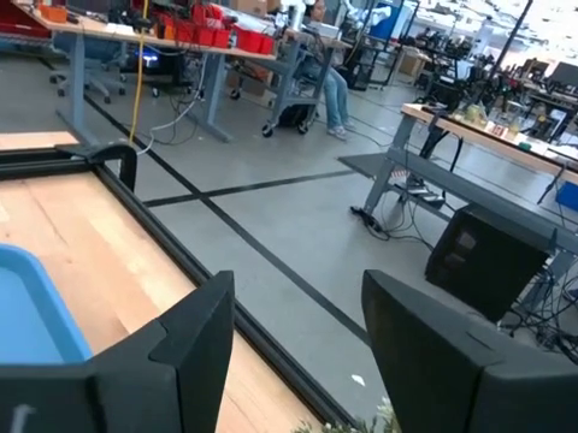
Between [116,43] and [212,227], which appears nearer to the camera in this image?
[212,227]

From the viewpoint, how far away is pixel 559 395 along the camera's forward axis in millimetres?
46

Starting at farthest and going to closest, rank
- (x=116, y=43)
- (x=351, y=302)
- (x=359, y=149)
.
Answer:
1. (x=359, y=149)
2. (x=116, y=43)
3. (x=351, y=302)

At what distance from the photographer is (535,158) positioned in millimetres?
1953

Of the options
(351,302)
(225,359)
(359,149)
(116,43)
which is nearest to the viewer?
(225,359)

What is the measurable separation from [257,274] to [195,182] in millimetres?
912

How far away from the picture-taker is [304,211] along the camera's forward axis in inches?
101.57

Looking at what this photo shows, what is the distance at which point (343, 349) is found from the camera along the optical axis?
1.625 meters

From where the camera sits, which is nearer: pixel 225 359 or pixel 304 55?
pixel 225 359

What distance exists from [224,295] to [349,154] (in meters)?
3.883

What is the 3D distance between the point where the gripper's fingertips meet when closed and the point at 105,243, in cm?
48.6

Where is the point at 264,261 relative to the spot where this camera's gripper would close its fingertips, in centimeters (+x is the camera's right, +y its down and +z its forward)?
(-13.2, 21.0, 186.1)

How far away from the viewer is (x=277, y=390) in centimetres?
41.0

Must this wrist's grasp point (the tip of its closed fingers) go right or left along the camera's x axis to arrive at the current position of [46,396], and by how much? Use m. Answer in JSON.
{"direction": "left", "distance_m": 0.024}

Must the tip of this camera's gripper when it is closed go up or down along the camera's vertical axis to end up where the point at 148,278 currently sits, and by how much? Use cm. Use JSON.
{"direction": "down", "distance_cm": 6.1}

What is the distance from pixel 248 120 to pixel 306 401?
368.9 cm

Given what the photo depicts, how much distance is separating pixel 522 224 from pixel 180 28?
236.8 centimetres

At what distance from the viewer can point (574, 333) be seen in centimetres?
223.0

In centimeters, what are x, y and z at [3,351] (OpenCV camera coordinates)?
(-27.4, 13.0, 34.8)

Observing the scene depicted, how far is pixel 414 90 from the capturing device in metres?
5.398

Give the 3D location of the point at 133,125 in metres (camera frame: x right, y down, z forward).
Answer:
(-1.208, -0.702, 2.920)

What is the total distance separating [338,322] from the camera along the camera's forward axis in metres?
1.753

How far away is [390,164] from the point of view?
2722 mm

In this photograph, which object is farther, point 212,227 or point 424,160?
point 424,160

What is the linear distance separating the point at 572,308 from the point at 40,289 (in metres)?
2.886

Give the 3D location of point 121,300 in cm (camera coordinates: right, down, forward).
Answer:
(-20.0, 10.0, 44.7)

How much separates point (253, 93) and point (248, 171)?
1998 millimetres
